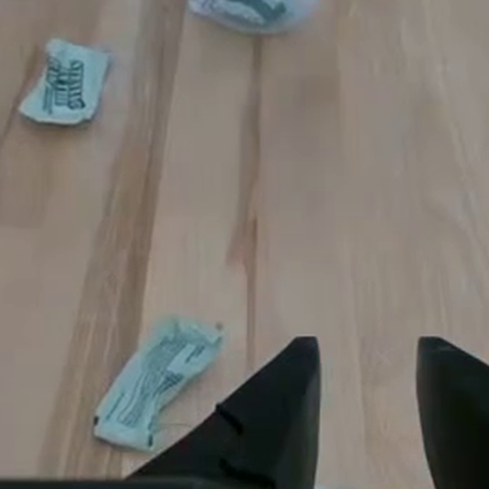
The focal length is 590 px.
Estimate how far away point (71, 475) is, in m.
0.202
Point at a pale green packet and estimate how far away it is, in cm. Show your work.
Position in the image: (179, 353)
Opposite edges: (114, 443), (197, 323)
Span in pixels = √((197 − 114)² + (443 − 323)²) = 146 px
Actual span ≈ 5.5 cm
Distance = focal length × actual span / span in pixels = 590 × 5.5 / 146 = 22.2 cm
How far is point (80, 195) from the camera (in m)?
0.263
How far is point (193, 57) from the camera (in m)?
0.330
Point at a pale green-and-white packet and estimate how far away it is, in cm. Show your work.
Position in the image: (60, 102)
Opposite edges: (40, 78), (101, 95)
Span in pixels = √((101 − 40)² + (95 − 78)²) = 63 px
Actual span ≈ 3.1 cm
Distance = focal length × actual span / span in pixels = 590 × 3.1 / 63 = 29.0 cm
